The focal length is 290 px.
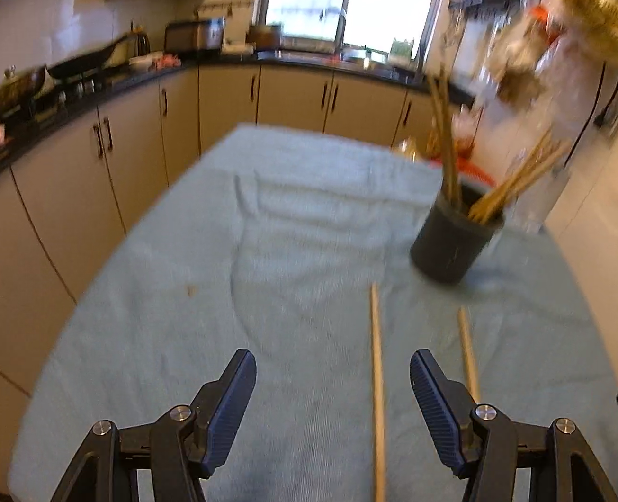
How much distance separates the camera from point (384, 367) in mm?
228

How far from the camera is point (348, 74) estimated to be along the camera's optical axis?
4.024ft

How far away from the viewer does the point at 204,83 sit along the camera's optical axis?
1321 millimetres

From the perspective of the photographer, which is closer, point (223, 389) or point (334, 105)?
point (223, 389)

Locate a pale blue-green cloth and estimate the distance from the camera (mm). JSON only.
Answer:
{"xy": [298, 228], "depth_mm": 349}

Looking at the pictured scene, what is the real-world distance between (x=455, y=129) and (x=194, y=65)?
131.8 centimetres

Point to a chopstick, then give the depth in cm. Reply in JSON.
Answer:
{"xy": [376, 412], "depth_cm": 19.6}

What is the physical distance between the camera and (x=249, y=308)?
0.842ft

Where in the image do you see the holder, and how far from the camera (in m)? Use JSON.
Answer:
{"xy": [452, 243], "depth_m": 0.274}

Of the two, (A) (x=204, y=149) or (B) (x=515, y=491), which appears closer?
(B) (x=515, y=491)

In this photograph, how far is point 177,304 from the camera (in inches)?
9.73

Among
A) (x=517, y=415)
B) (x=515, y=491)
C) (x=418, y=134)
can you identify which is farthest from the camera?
(x=418, y=134)

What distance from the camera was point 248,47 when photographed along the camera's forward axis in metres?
1.30

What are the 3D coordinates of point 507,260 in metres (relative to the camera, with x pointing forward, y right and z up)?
(0.370, 0.301, -0.008)

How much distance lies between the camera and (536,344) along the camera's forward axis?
10.15 inches

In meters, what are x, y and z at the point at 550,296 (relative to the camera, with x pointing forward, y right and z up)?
(0.325, 0.365, -0.060)

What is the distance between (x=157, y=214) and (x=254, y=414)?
0.891 ft

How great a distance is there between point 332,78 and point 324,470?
4.867 feet

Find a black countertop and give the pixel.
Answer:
(113,79)

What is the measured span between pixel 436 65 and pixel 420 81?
288 mm

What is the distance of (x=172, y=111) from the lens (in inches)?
46.56
